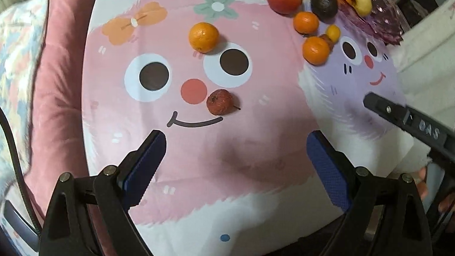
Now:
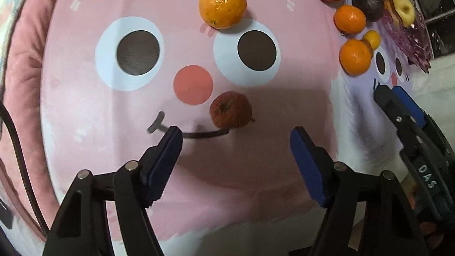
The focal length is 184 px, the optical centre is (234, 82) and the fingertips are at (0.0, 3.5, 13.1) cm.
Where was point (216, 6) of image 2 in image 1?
[198, 38]
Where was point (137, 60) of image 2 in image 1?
[154, 81]
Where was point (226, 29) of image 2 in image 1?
[209, 52]
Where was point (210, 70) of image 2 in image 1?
[203, 80]
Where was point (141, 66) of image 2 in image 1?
[157, 84]
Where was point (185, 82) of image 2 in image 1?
[188, 90]
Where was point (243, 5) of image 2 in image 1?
[216, 34]
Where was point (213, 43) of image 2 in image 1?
[203, 62]
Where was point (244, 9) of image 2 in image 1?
[218, 36]
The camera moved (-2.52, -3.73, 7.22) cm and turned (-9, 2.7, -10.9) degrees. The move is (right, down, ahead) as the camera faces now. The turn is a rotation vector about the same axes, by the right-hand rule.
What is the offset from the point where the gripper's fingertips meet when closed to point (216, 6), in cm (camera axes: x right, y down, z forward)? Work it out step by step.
Match in image 1: (198, 38)
Lens distortion: small
With the camera's turn undone = (198, 38) rotated by (9, -2.7, 10.9) degrees = (199, -2)
Shift in x = 199 - 216 = -17 px
Pixels from centre = 199 - 234 = -35 px
Depth = (focal length · move right - pixels from centre · move ahead) / shift = (184 · (-2.52) - (-35) · 7.22) / (-17) = (-463.68 - (-252.7)) / (-17) = -210.98 / (-17) = 12.4 cm
Right of the camera ≈ -1.3 cm
Down from the camera ≈ -5.4 cm
From the fingertips = (right, down, depth) - fingertips = (-1.3, -5.4, 12.4) - (0.0, 3.5, 13.1) = (-1.3, -8.9, -0.7) cm
Between the fingers? no
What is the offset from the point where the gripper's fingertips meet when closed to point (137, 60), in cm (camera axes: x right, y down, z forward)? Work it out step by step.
Match in image 1: (154, 81)
Lens distortion: significant, but it mostly cancels in the depth
With the camera's turn undone = (154, 81) rotated by (9, -2.7, 10.9) degrees = (146, 35)
Shift in y = 35 - 60 = -25 px
Pixels from centre = 35 - 82 = -47 px
Depth = (focal length · move down - pixels from centre · move ahead) / shift = (184 · (-3.73) - (-47) · 7.22) / (-25) = (-686.32 - (-339.34)) / (-25) = -346.98 / (-25) = 13.9 cm
Right of the camera ≈ -8.2 cm
Down from the camera ≈ -1.8 cm
From the fingertips = (right, down, depth) - fingertips = (-8.2, -1.8, 13.9) - (0.0, 3.5, 13.1) = (-8.2, -5.3, 0.8) cm
Between the fingers? no
